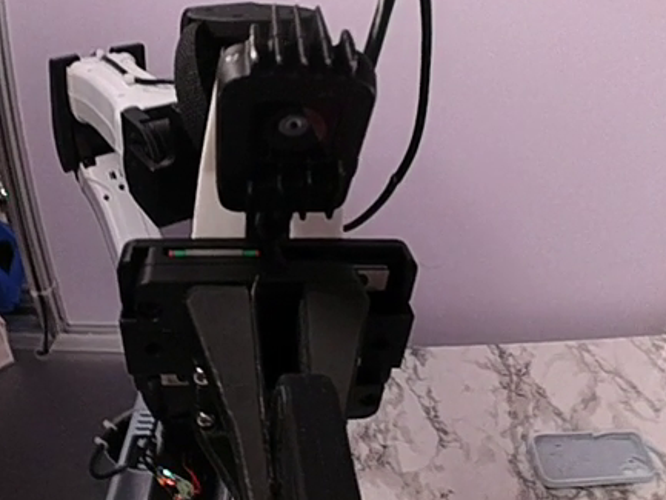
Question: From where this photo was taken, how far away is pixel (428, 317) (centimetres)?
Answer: 75.9

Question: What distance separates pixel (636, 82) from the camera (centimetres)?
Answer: 61.6

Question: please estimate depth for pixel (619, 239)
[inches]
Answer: 28.4

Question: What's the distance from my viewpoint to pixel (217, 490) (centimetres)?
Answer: 49.1

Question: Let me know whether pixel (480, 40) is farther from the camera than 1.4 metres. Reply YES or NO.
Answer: NO

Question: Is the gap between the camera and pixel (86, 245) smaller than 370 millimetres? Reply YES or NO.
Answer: NO

